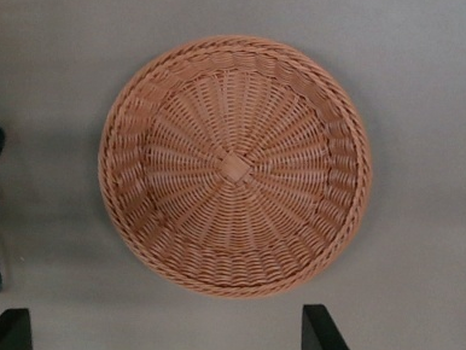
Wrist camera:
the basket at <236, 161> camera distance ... 21.5 in
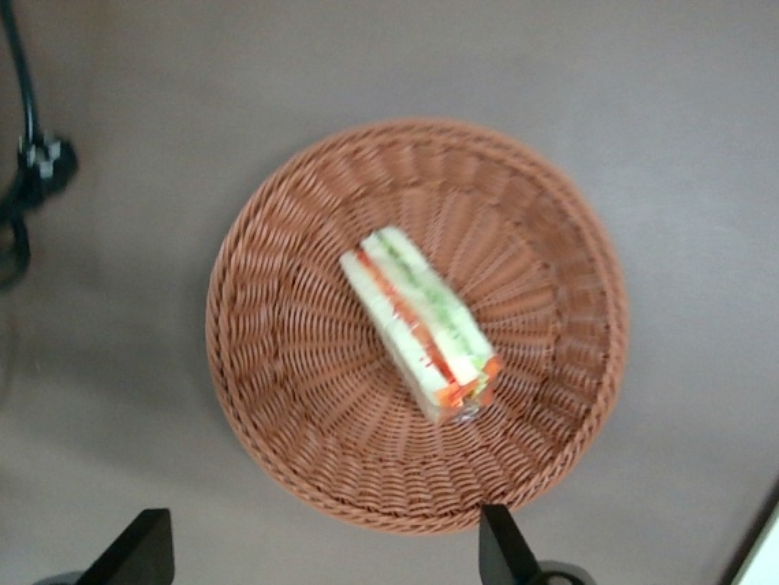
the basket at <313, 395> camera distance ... 16.6 in
